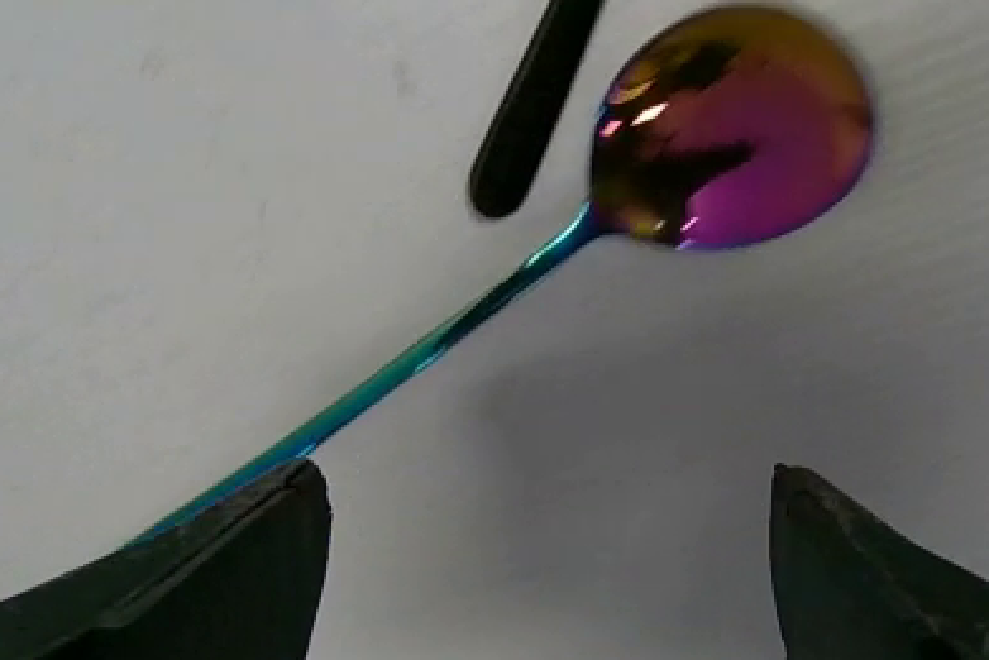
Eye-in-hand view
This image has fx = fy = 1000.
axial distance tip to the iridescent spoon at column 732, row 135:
0.047m
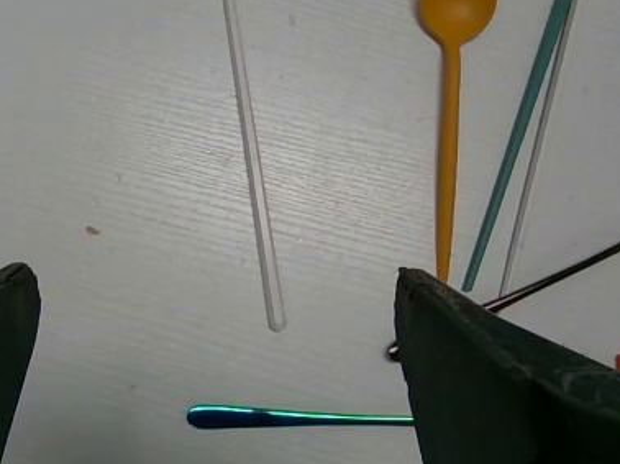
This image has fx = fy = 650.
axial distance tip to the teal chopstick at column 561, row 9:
0.231m
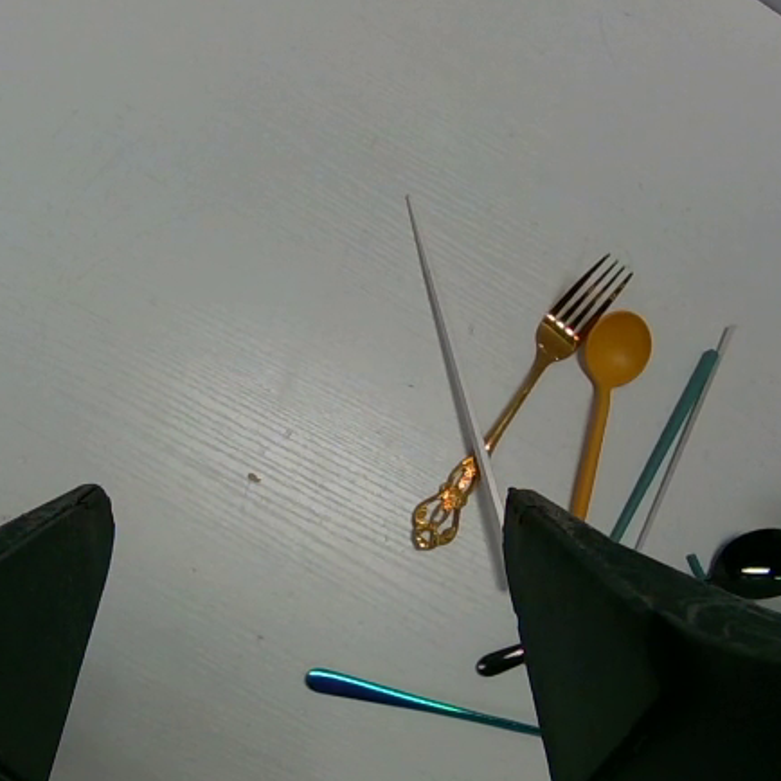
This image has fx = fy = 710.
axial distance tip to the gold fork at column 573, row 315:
0.235m
